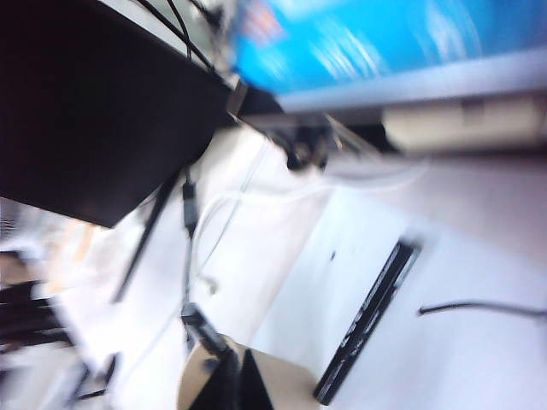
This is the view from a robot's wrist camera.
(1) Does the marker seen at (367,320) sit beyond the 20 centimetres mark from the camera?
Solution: Yes
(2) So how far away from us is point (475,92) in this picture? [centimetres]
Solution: Roughly 17.1 centimetres from the viewpoint.
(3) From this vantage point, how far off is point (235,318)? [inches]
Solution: Approximately 16.7 inches.
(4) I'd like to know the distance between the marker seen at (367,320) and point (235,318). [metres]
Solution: Close to 0.178 metres.
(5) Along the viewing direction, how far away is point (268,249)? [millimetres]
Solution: It's about 425 millimetres away.
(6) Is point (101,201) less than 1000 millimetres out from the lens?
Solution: Yes
